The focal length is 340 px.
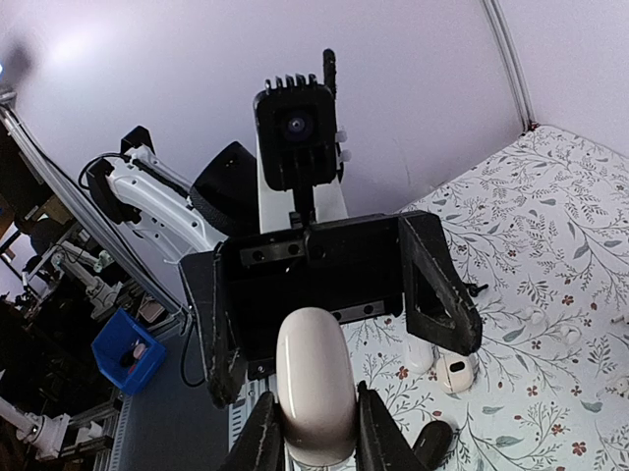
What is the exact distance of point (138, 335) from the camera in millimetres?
845

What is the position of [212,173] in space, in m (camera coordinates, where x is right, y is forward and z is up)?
(-0.075, 0.235, 0.044)

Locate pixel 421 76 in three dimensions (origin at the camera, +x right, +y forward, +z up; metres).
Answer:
(0.225, 0.641, 0.337)

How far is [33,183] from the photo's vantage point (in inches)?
26.66

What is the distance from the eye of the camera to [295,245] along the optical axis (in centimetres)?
18.6

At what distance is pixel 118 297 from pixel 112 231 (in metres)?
0.686

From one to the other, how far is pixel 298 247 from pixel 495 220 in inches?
18.93

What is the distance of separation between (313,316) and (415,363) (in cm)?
36.5

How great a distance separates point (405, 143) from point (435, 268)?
2.067 feet

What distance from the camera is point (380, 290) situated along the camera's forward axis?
0.193 metres

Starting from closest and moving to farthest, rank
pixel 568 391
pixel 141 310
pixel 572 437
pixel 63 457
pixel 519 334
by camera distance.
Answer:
pixel 572 437, pixel 568 391, pixel 519 334, pixel 63 457, pixel 141 310

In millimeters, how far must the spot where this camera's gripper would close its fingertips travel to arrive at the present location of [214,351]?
41

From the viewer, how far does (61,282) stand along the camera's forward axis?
3.038 metres

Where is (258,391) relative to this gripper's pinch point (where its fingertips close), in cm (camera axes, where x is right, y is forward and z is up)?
(-9.8, 43.3, -21.7)

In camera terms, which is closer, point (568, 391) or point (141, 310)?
point (568, 391)

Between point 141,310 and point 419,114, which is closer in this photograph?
point 419,114

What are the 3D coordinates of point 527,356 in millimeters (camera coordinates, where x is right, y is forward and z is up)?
(261, 339, -152)

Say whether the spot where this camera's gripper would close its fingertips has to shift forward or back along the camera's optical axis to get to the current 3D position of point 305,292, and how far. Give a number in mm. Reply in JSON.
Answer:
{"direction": "forward", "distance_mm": 92}

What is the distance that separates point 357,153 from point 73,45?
66.1 cm

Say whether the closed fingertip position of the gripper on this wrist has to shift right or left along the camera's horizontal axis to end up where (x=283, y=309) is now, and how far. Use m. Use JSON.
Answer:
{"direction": "left", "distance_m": 0.019}

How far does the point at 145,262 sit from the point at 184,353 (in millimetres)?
242

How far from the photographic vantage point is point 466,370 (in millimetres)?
355

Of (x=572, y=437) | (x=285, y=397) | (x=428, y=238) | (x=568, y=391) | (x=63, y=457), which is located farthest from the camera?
(x=63, y=457)

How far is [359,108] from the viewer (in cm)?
66.0

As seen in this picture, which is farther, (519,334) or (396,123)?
(396,123)

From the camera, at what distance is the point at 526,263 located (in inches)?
17.20

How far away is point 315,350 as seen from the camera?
8.9cm
